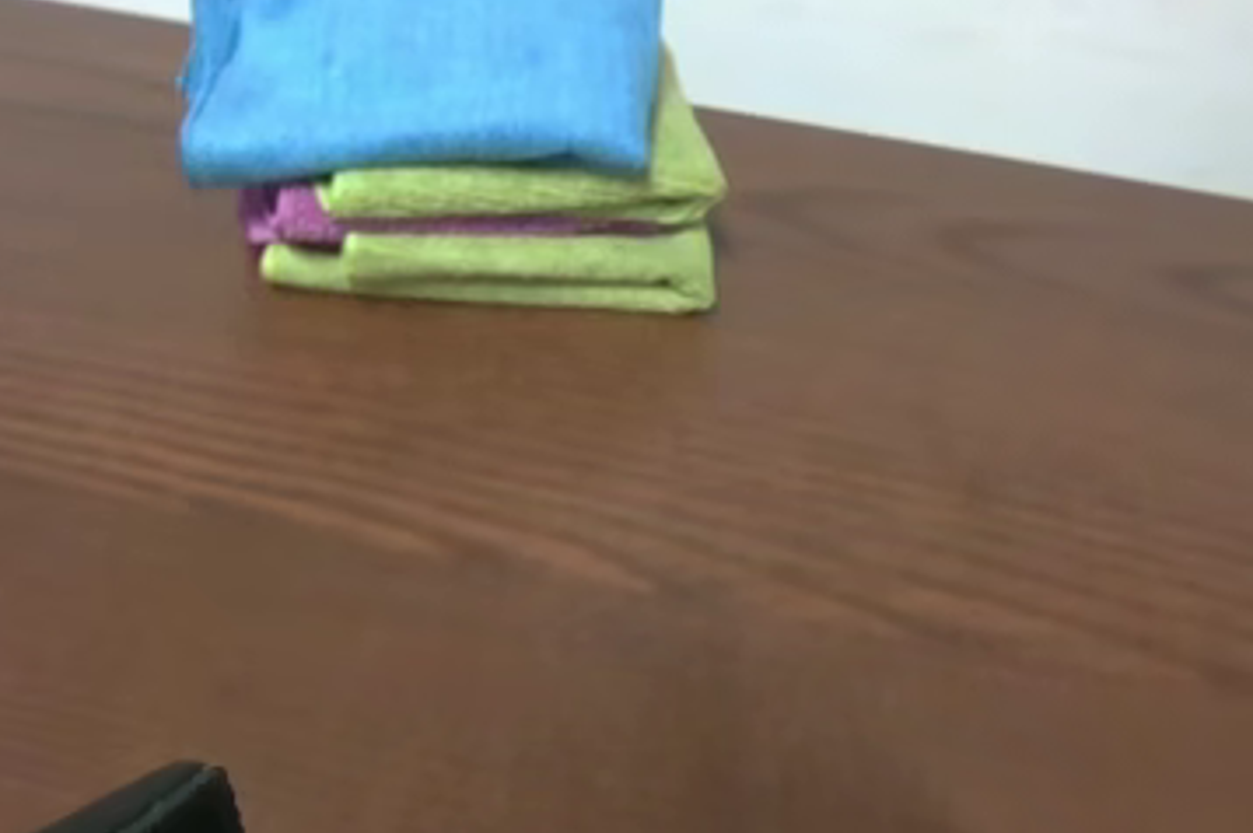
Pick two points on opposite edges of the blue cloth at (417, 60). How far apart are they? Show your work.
Real size: about 17.1 cm
Opposite edges: (187, 69), (660, 52)
Size in the image = sqrt((660 - 187)^2 + (69 - 52)^2) = 473 px
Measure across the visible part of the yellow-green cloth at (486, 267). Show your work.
Real size: about 16.5 cm
Opposite edges: (260, 267), (712, 267)
Size in the image = 712 - 260 = 452 px
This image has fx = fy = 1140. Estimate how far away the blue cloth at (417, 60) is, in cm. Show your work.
Distance from the camera = focal length * real size / size in the image = 1140 * 17.1 / 473 = 41.2 cm
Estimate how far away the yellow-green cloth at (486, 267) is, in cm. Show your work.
Distance from the camera = focal length * real size / size in the image = 1140 * 16.5 / 452 = 41.6 cm
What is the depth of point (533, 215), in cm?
42.0
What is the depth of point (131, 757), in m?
0.27
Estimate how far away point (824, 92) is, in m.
0.62
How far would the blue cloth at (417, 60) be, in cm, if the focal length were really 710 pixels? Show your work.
Distance from the camera = focal length * real size / size in the image = 710 * 17.1 / 473 = 25.7 cm
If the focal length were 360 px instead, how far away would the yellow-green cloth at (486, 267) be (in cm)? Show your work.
Distance from the camera = focal length * real size / size in the image = 360 * 16.5 / 452 = 13.1 cm
